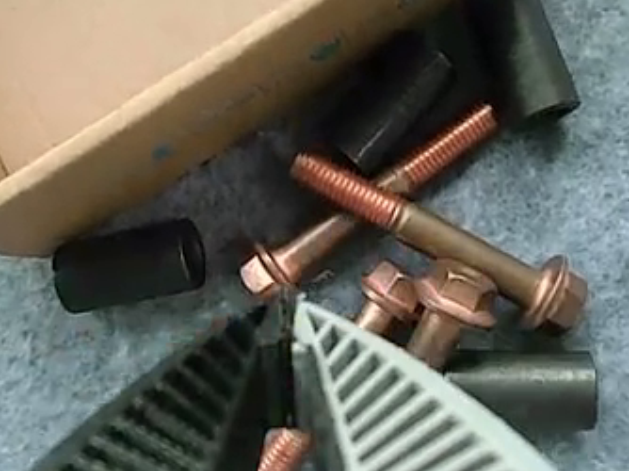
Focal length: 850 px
Prompt: Out of the cardboard box at [257, 87] and pixel [48, 317], which is closer in?
Response: cardboard box at [257, 87]

Prompt: whether pixel [407, 66] is farther from the viewer than pixel [142, 108]
Response: yes

Prompt: Give me the depth of pixel [571, 149]. (Unit: meters) Number only.
Response: 0.210

Prompt: If I'm looking through this camera, how far away is pixel [330, 95], in meters? Number only.
Response: 0.221

Prompt: Could you check if the bolts at [437, 260] is closer to the camera than 0.25 m?
Response: yes

Prompt: Please determine how far apart pixel [330, 95] and the cardboard box at [257, 87] are. (Unit: meters) Number only.
Response: 0.033

Prompt: How far from the bolts at [437, 260] is pixel [381, 247], in meters? Number only.
Response: 0.020

